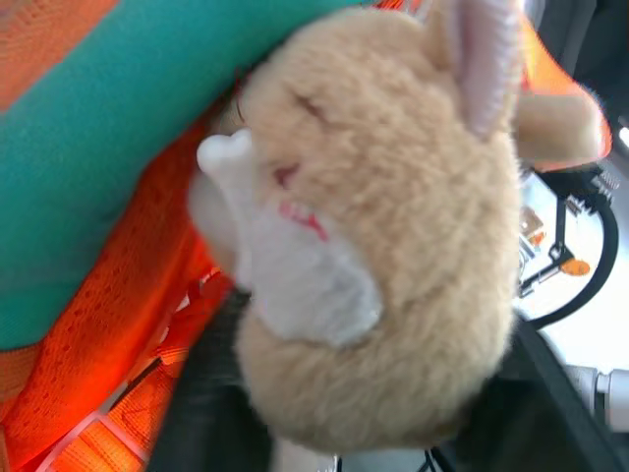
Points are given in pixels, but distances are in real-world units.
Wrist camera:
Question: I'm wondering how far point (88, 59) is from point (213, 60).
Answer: 1.8 cm

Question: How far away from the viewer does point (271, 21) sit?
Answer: 6.0 cm

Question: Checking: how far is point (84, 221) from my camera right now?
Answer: 7.0 cm

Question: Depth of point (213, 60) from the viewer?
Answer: 6.2 cm

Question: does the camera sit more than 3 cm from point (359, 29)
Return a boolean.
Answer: true

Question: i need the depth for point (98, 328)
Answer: 9.8 cm

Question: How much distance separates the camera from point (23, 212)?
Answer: 6.2 cm

